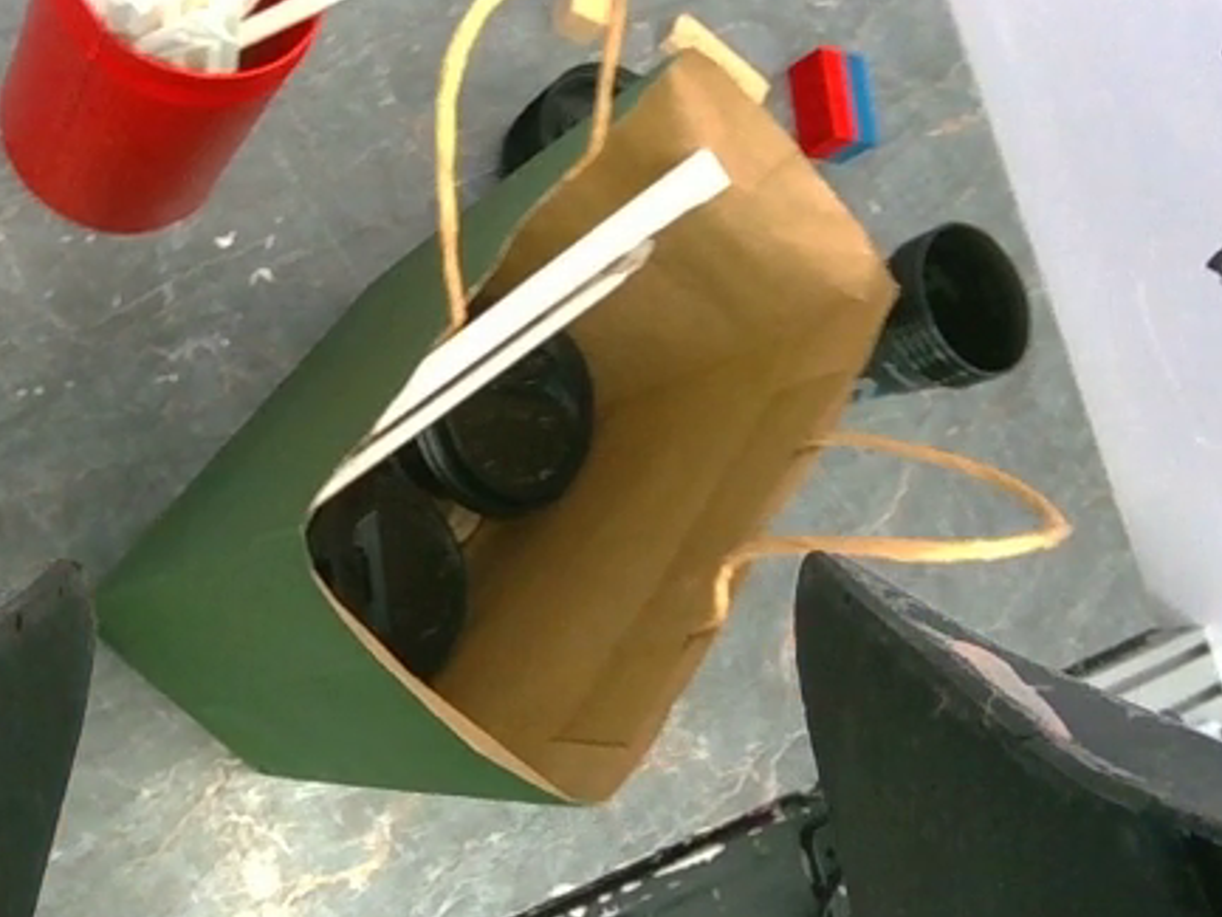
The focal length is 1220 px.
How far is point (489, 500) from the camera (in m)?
0.499
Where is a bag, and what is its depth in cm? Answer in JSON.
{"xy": [729, 339], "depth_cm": 47.7}
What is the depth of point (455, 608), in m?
0.476
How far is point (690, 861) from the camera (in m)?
0.635
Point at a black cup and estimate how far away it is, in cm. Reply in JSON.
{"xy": [955, 339], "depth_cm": 70.3}
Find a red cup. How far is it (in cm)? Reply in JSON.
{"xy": [122, 125], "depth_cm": 47.2}
